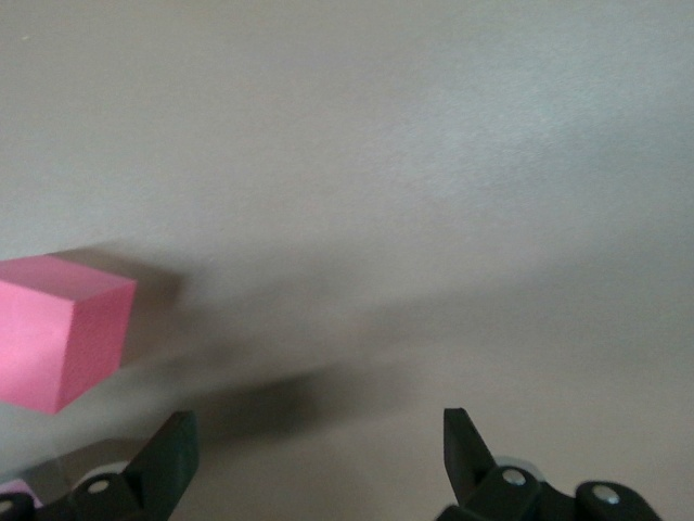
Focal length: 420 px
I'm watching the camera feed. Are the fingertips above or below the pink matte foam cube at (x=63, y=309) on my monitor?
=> below
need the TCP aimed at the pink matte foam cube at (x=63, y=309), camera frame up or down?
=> up
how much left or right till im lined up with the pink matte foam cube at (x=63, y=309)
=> left by 12.5 centimetres
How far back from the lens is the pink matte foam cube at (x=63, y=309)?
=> approximately 19.8 centimetres
